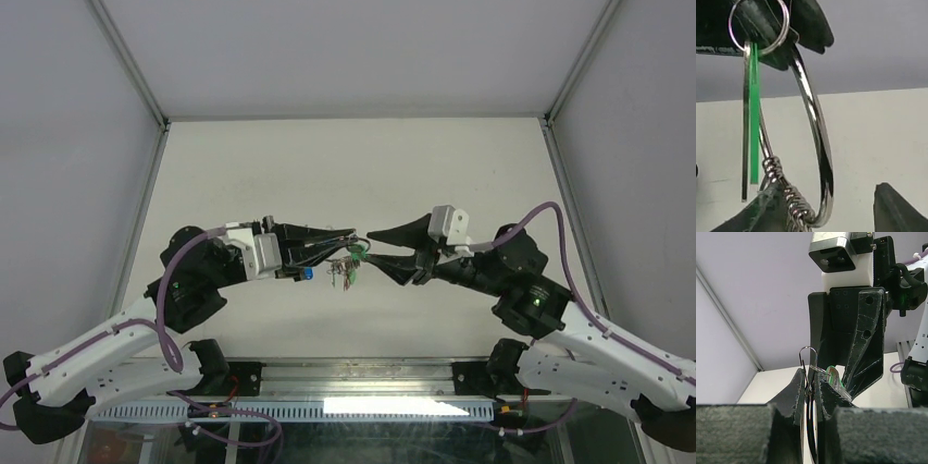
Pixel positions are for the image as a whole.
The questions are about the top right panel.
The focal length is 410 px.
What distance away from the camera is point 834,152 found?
701 mm

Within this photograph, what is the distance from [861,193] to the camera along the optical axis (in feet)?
2.06

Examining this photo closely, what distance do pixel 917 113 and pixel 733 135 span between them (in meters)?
0.36

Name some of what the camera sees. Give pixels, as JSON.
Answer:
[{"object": "thin silver wire keyring", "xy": [826, 156]}]

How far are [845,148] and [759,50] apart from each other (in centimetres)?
59.6

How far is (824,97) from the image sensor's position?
832mm

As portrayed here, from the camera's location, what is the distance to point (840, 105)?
0.82m

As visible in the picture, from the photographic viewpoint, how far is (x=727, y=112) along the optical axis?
76.5 centimetres

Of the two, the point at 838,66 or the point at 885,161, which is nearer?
the point at 885,161

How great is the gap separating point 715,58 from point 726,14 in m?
0.67

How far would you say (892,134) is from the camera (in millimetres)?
756

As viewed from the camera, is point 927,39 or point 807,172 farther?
point 927,39

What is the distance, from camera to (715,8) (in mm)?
159

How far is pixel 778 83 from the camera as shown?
855 mm

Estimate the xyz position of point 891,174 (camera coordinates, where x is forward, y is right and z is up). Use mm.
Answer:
(669, 132, -97)

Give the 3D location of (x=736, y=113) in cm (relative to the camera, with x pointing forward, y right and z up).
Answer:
(76.4, -13.7, 0.4)

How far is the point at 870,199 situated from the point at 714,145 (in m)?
0.27

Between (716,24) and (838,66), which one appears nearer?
(716,24)
